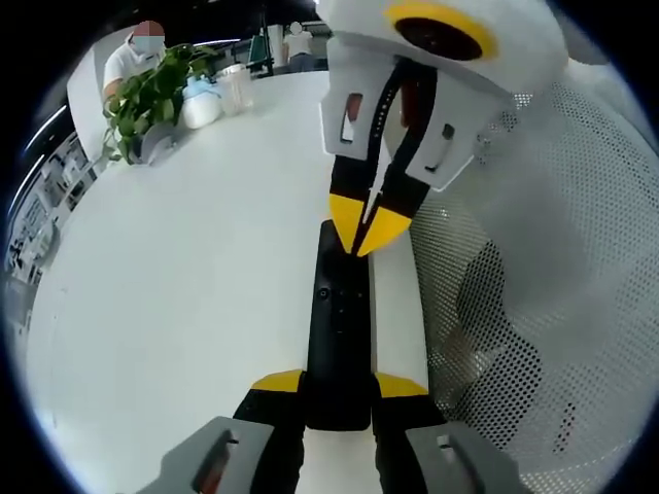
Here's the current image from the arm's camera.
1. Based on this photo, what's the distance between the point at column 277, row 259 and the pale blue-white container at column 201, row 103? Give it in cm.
About 51.1cm
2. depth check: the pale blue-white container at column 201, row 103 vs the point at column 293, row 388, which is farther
The pale blue-white container at column 201, row 103
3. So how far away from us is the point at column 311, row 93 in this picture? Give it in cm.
About 49.7cm
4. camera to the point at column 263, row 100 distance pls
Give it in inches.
About 19.0in
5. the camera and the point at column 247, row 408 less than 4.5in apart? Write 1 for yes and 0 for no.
1
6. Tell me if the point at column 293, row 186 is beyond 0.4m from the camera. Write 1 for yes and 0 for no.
0
